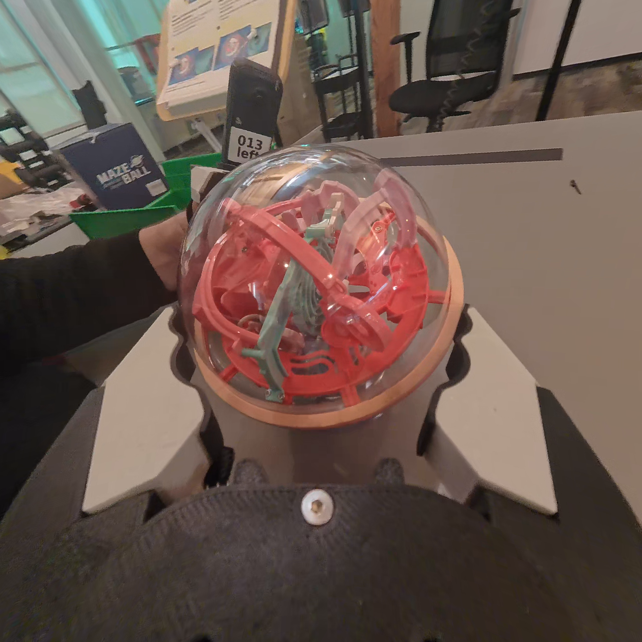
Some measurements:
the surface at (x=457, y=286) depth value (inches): 5.1
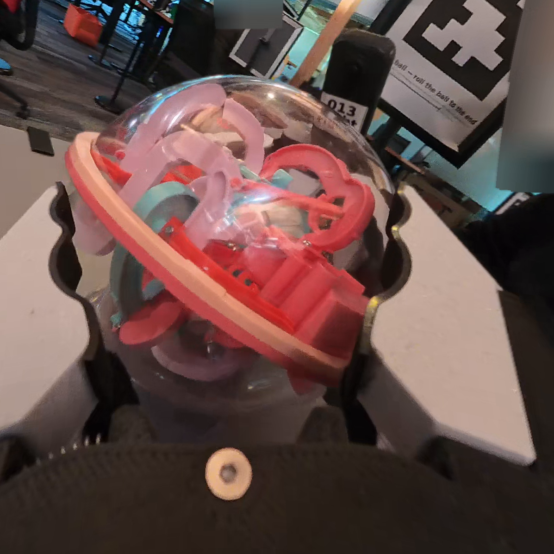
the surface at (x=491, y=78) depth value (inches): 21.2
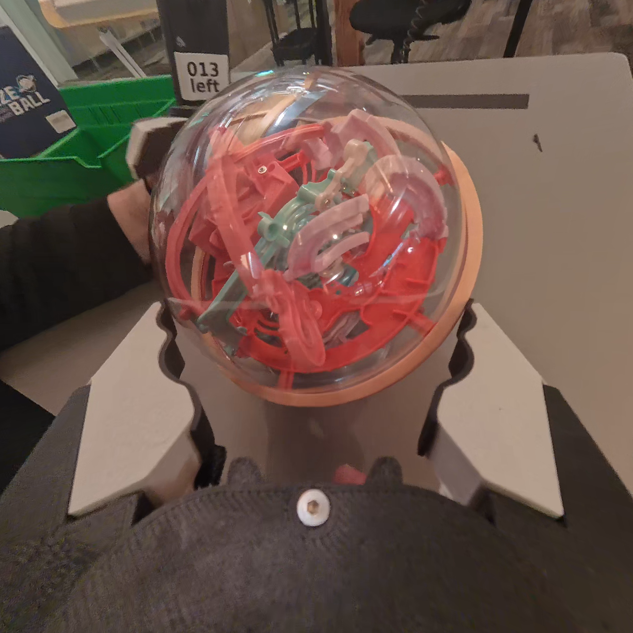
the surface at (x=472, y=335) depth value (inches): 3.9
